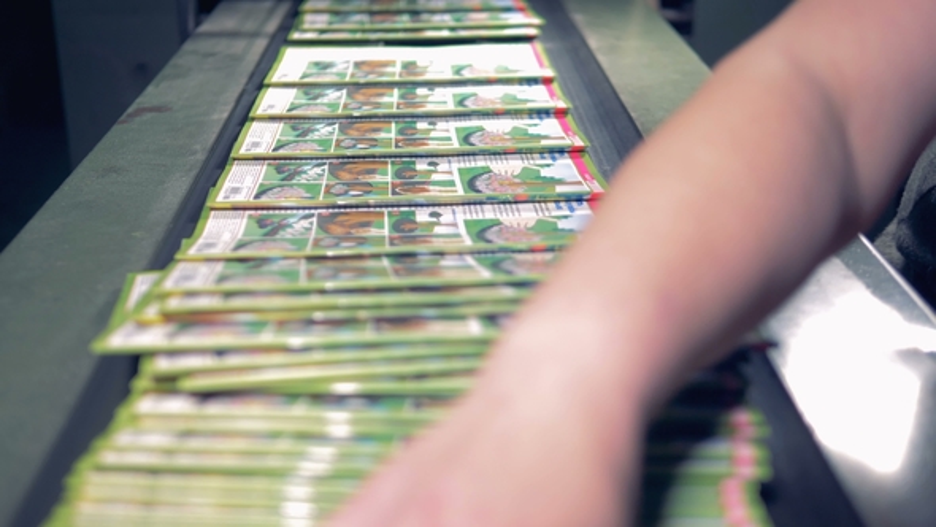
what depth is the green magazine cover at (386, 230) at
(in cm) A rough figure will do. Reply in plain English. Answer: Relative to the camera, the green magazine cover at (386, 230) sits at a depth of 83 cm.
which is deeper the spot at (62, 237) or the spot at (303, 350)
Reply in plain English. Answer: Comparing the spot at (303, 350) and the spot at (62, 237), the more distant object is the spot at (62, 237).
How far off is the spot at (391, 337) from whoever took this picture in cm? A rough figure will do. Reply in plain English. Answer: The depth of the spot at (391, 337) is 68 cm.
